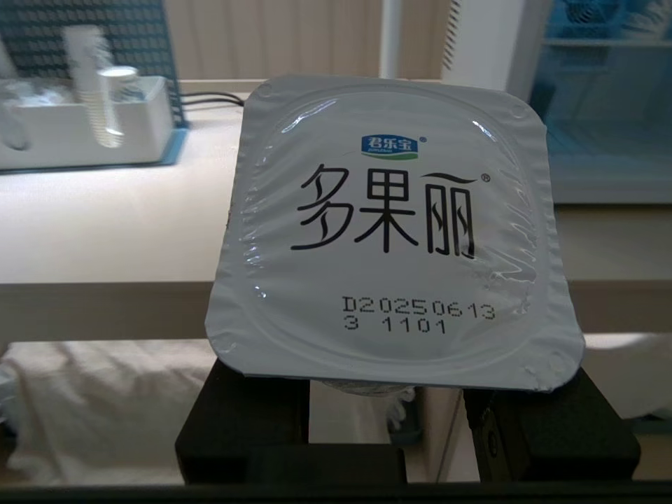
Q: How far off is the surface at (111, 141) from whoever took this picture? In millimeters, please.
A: The distance from the camera to the surface at (111, 141) is 720 millimetres.
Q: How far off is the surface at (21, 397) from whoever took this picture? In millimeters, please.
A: The distance from the camera to the surface at (21, 397) is 801 millimetres.
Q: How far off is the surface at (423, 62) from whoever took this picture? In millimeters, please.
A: The distance from the camera to the surface at (423, 62) is 1049 millimetres.
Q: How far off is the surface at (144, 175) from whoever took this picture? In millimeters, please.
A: The distance from the camera to the surface at (144, 175) is 717 millimetres.
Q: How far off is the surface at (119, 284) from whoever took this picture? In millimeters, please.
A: The distance from the camera to the surface at (119, 284) is 510 millimetres.
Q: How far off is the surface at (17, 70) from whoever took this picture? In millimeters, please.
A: The distance from the camera to the surface at (17, 70) is 772 millimetres.
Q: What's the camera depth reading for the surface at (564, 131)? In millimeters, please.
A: Relative to the camera, the surface at (564, 131) sits at a depth of 724 millimetres.
